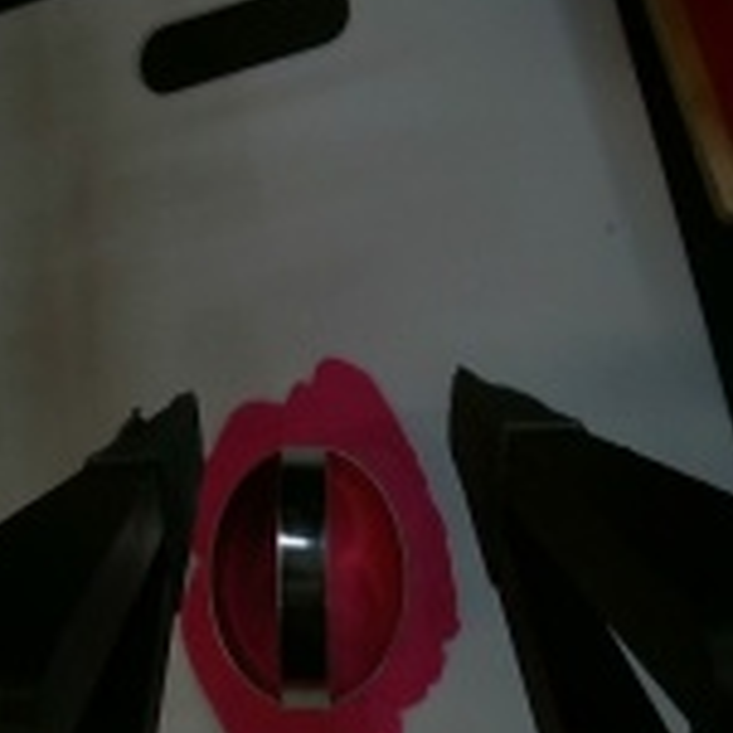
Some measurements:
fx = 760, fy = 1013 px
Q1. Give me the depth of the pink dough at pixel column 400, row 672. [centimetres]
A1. 24.2 cm.

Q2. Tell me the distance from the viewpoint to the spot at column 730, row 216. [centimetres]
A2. 26.7 cm.

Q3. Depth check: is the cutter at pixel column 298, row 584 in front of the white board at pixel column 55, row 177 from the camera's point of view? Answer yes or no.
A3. Yes.

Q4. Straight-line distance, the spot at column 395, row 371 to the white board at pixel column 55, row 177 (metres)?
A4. 0.132 m.

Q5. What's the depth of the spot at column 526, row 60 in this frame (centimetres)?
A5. 28.0 cm.

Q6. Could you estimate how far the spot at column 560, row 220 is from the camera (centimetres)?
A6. 27.0 cm.

